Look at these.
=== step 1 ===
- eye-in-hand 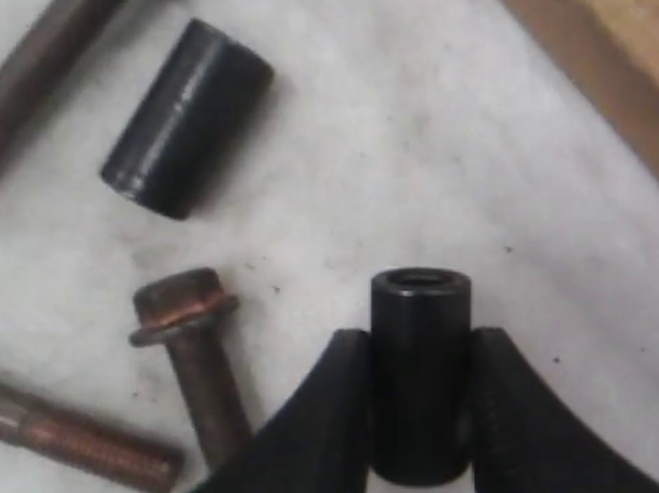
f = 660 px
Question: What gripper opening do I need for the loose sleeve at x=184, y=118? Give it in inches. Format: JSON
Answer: {"value_in": 0.6}

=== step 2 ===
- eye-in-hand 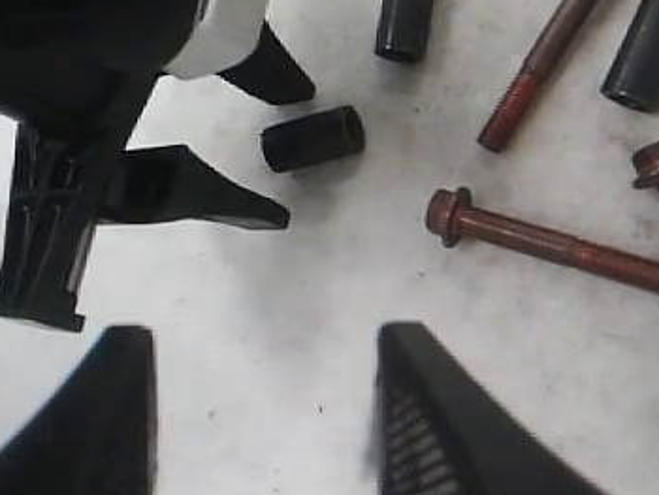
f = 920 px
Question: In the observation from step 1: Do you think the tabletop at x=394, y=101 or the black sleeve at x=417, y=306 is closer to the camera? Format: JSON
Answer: {"value": "black sleeve"}

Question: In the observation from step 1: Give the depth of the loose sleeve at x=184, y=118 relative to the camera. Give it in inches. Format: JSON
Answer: {"value_in": 4.6}

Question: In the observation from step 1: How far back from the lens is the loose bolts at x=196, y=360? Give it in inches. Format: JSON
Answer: {"value_in": 4.7}

